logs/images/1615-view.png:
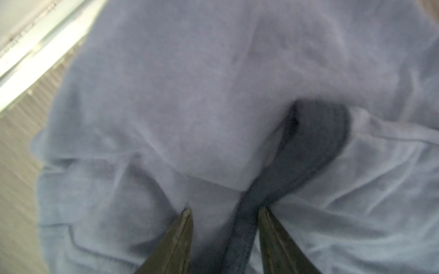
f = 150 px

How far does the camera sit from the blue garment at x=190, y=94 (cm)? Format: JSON {"answer_cm": 8.4}
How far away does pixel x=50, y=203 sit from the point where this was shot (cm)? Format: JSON {"answer_cm": 8.7}
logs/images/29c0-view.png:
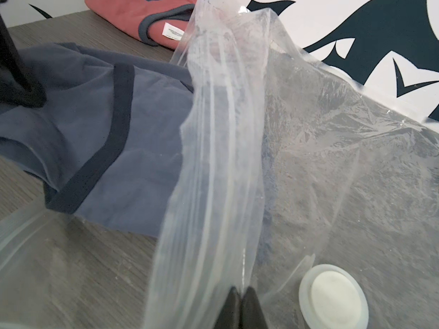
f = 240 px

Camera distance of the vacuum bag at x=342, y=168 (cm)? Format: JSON {"answer_cm": 27.8}
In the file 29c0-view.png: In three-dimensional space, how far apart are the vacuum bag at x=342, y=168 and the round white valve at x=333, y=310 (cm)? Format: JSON {"answer_cm": 15.4}
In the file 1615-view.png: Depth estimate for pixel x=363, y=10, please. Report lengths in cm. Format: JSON {"answer_cm": 8.6}
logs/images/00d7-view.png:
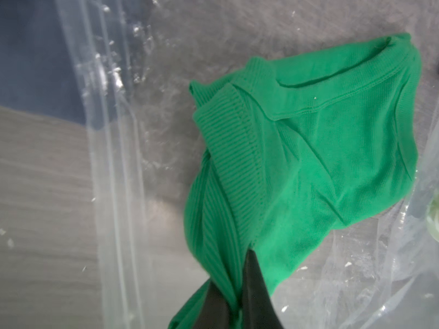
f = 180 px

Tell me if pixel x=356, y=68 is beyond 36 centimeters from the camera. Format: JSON {"answer": false}
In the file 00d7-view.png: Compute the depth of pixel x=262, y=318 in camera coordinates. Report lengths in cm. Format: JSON {"answer_cm": 6.1}
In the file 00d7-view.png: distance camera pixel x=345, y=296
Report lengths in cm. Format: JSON {"answer_cm": 26.0}
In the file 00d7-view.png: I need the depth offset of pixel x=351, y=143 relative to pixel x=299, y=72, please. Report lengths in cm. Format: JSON {"answer_cm": 2.4}
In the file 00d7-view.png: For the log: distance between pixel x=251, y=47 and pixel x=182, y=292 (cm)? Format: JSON {"answer_cm": 23.4}
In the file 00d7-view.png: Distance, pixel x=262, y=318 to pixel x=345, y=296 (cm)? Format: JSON {"answer_cm": 29.3}
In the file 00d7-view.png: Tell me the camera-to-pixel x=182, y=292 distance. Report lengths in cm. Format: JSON {"answer_cm": 20.0}
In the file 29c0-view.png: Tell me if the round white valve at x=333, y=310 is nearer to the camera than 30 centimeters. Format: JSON {"answer": true}
